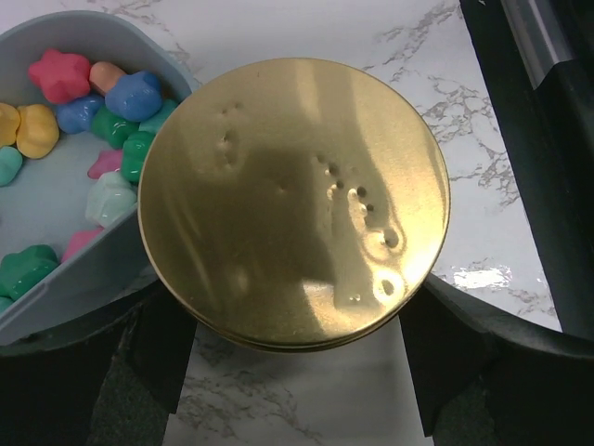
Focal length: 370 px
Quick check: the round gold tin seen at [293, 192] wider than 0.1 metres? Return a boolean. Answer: False
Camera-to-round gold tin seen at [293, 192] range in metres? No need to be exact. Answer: About 0.09 metres.
